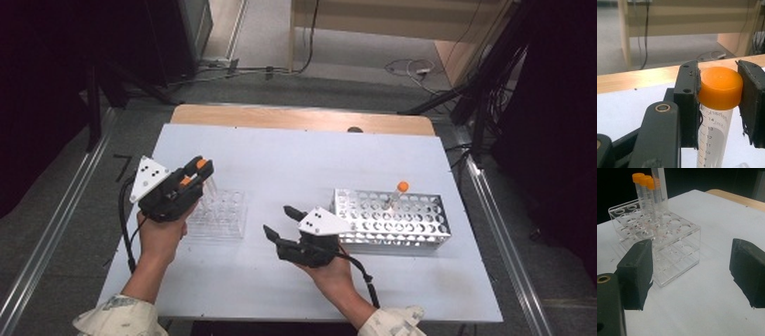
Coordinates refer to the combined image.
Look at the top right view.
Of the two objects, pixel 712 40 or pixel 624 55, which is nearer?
pixel 624 55

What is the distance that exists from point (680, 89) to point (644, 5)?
1508mm

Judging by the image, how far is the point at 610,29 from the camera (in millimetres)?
2651

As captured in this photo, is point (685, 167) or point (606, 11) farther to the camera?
point (606, 11)

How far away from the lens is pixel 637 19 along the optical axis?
4.883 feet

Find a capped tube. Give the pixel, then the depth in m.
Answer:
(714, 116), 0.090 m

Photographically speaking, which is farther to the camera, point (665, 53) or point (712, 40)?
point (712, 40)

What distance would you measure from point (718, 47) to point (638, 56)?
97.8 centimetres

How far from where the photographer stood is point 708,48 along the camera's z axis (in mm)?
2265

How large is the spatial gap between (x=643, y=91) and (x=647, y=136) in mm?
349

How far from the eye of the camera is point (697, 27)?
5.449 feet

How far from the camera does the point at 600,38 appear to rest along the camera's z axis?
7.809 ft

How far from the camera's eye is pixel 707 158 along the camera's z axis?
105 millimetres

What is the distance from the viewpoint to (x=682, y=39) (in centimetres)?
244.4

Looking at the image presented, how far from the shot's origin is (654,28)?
1.561 metres

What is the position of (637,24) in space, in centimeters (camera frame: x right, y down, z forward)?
(-32.5, -45.3, 150.7)

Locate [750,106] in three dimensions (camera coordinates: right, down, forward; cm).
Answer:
(3.0, 0.9, 8.3)
